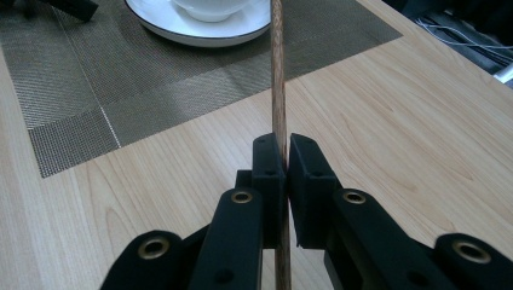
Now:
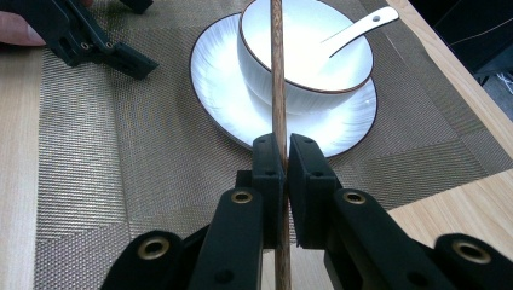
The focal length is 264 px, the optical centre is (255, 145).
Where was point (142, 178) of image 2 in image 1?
[105, 81]
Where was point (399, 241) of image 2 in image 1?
on the gripper
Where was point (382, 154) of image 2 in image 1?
[297, 40]
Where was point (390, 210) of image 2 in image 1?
[309, 72]
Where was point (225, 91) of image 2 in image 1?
[159, 17]
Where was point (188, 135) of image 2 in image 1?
[136, 51]
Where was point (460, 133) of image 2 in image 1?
[357, 21]
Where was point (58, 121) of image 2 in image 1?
[22, 56]
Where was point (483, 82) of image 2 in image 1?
hidden
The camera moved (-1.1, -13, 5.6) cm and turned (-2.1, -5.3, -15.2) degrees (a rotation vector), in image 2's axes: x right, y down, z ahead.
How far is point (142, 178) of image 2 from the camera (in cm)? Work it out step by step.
Match in image 1: (105, 81)
Lens distortion: small
Without the rotation = (105, 81) rotated by (2.1, 5.3, 15.2) degrees = (156, 41)
Disparity in y = 41 - 178 = -137 px
Pixels from centre = 41 - 145 = -104 px
Depth = (focal length * move down - pixels from centre * move ahead) / disparity = (264 * (-13) - (-104) * 5.6) / (-137) = (-3432 - (-582.4)) / (-137) = -2849.6 / (-137) = 20.8 cm
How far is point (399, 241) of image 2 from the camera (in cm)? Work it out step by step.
Match in image 1: it moves with the camera, so can't triangulate
Depth by eye: about 5.7 cm
